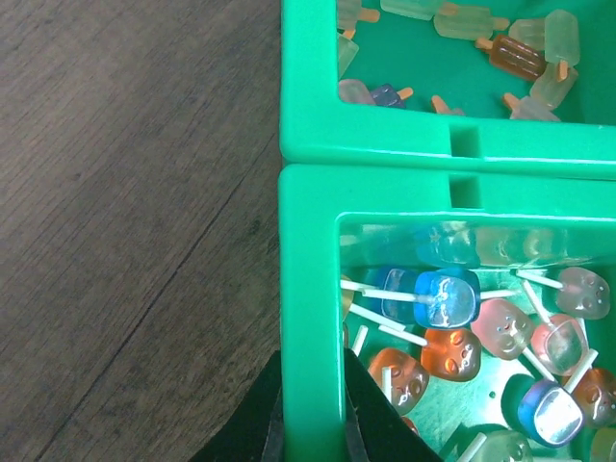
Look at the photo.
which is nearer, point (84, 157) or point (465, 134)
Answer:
point (465, 134)
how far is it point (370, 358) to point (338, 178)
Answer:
About 8.7 centimetres apart.
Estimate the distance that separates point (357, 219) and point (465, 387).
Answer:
I'd say 10.6 centimetres.
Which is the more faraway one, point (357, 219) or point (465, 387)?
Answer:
The farther one is point (465, 387).
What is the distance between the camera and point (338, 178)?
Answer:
I'd estimate 6.8 centimetres.
